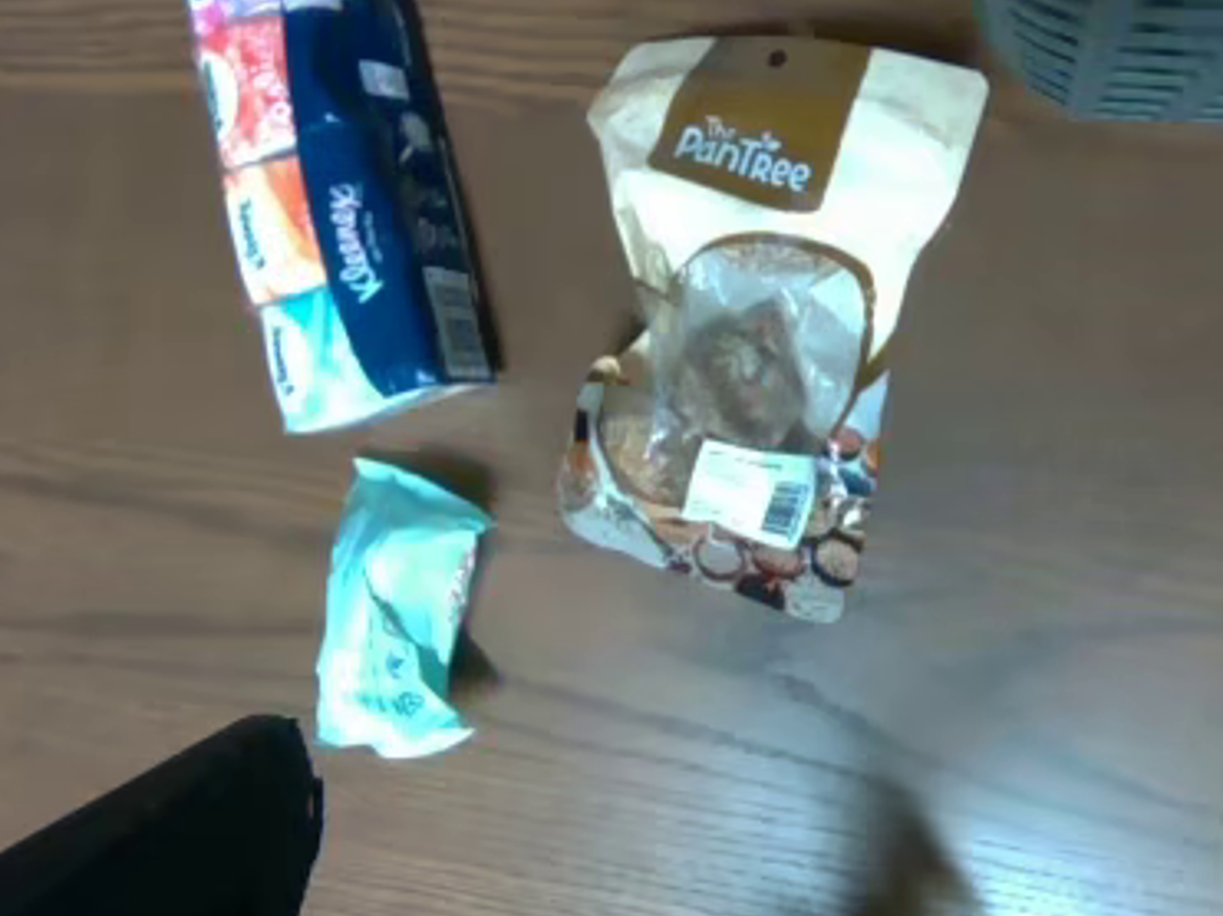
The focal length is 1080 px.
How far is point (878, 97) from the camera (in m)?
0.383
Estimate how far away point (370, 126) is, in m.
0.421
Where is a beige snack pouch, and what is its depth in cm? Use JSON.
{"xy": [756, 301], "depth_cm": 42.0}
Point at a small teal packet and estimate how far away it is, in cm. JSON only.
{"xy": [400, 644], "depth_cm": 43.3}
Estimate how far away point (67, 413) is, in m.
0.503
